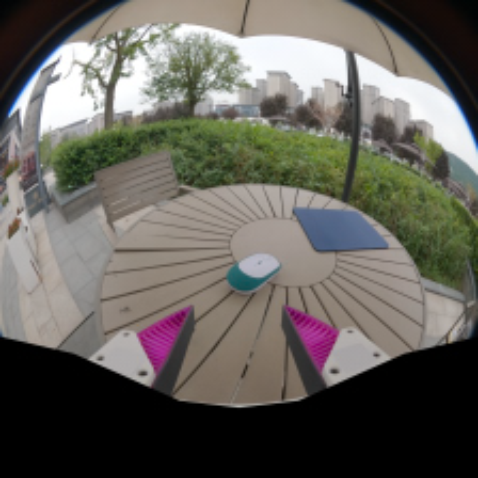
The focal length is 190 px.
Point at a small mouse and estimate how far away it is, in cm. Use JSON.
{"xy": [255, 272], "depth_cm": 29.4}
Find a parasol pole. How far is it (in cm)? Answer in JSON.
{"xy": [355, 112], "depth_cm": 63.2}
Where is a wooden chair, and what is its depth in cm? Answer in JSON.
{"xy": [141, 186], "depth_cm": 88.5}
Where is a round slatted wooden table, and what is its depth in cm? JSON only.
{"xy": [171, 267], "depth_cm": 33.0}
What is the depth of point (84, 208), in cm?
203.0
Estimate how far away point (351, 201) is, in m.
1.520
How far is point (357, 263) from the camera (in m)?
0.348
